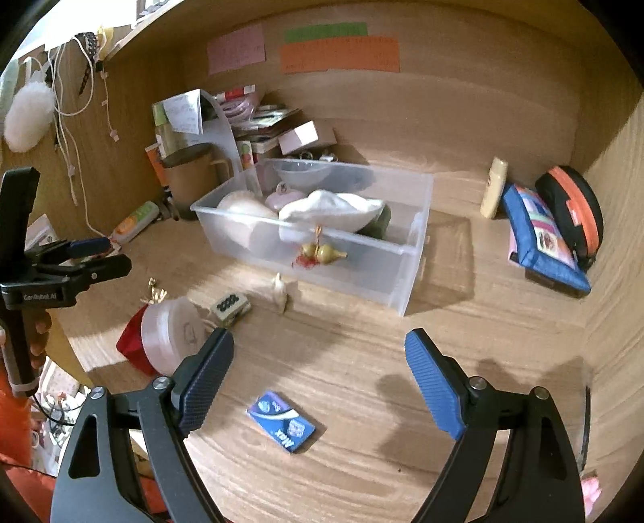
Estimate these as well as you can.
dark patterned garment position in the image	Not found
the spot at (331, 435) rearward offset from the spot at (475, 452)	0.110 meters
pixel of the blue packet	(281, 426)
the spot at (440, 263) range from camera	0.272 meters
